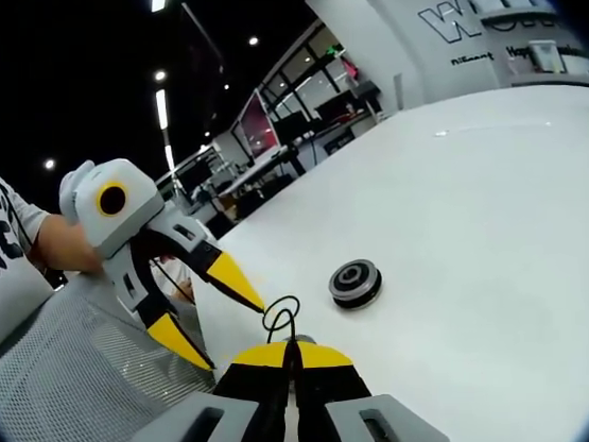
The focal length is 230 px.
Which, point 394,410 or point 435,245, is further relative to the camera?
point 435,245

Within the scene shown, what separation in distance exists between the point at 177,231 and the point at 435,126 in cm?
60.9

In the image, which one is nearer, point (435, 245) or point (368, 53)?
point (435, 245)

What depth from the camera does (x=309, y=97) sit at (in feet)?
11.95

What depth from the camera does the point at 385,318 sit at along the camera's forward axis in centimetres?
13.9

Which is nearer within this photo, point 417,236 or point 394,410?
point 394,410

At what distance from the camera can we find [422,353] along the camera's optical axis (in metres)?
0.10

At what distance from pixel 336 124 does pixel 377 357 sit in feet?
7.56

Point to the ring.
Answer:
[281, 316]

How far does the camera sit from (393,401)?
0.152ft

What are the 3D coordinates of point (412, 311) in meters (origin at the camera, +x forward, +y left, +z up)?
(0.130, -0.081, -0.061)

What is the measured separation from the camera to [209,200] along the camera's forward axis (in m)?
3.49

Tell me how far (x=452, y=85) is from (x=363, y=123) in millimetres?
1081

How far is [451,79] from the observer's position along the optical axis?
1.39m

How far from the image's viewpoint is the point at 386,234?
225mm

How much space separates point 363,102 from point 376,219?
237.6cm

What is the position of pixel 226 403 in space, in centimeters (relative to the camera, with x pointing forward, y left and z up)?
(4.6, 1.9, -5.2)

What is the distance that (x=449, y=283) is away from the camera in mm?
129
